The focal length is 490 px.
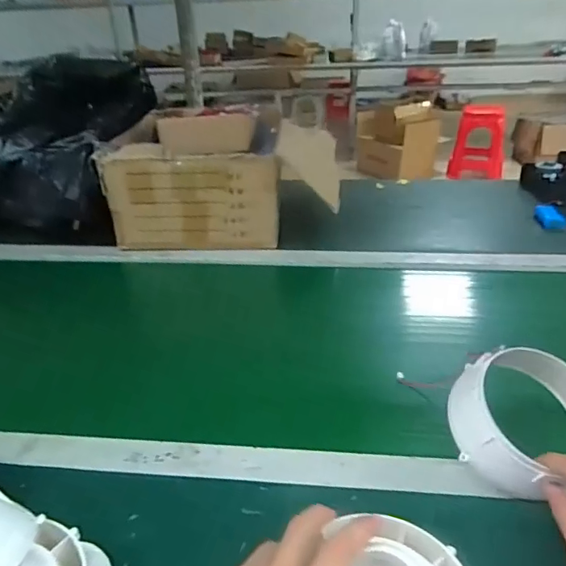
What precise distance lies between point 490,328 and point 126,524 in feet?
3.230

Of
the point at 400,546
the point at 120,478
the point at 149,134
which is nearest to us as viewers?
the point at 400,546

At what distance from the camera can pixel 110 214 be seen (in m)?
0.849

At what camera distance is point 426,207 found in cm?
113.5

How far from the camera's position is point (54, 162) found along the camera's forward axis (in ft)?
2.697

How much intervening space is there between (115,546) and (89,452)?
0.400ft

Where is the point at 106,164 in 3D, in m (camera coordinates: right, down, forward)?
(-0.291, -0.195, 0.803)

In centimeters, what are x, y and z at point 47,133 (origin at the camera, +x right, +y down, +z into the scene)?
(-42.9, -27.3, 88.7)

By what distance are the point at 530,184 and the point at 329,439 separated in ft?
2.436

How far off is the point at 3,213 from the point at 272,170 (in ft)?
1.763

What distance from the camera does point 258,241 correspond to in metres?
0.855

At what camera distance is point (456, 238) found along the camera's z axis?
45.25 inches

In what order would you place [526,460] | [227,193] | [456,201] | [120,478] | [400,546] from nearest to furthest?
[400,546]
[526,460]
[120,478]
[227,193]
[456,201]

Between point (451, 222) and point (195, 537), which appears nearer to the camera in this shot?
point (195, 537)

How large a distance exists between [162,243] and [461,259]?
535mm

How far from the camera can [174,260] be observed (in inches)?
31.58

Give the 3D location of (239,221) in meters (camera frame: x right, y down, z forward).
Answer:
(-0.076, -0.106, 0.838)

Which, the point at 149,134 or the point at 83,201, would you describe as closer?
the point at 83,201

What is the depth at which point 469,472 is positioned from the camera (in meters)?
0.426

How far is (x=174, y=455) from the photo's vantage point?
475 millimetres

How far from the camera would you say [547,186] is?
1073 millimetres

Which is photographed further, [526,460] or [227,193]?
[227,193]

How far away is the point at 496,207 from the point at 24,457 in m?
1.048
